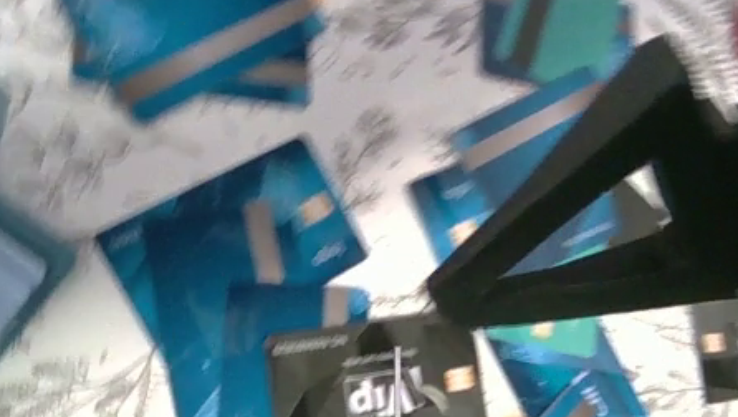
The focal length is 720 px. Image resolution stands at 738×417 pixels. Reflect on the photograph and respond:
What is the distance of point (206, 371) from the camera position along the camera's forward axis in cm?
24.6

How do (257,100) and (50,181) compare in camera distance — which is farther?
(257,100)

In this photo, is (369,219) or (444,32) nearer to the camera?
(369,219)

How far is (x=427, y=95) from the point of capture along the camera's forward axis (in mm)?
300

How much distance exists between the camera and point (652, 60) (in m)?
0.148

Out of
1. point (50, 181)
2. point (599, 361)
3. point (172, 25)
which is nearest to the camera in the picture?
point (50, 181)

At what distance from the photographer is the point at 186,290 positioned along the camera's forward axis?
0.249 meters

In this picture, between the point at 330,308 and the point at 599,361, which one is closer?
the point at 330,308

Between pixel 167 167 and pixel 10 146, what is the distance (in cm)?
5.0

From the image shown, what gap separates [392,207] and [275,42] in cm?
7.8

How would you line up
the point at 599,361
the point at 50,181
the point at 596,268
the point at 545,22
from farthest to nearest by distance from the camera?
1. the point at 545,22
2. the point at 599,361
3. the point at 50,181
4. the point at 596,268

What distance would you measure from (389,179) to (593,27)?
13.4 cm

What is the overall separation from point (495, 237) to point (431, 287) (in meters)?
0.021

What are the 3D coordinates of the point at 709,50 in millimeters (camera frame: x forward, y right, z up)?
(364, 174, 81)

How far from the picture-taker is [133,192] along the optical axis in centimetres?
25.0

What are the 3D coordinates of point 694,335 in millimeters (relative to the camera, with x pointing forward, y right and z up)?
(325, 151, -59)

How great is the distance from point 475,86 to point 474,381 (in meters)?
0.124

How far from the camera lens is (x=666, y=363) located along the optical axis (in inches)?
12.47

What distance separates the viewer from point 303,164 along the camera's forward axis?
274 millimetres

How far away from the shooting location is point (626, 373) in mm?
307

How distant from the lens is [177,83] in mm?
261

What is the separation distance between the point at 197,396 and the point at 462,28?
186 millimetres

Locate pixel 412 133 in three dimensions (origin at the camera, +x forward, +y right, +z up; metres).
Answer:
(0.293, 0.018, 0.030)
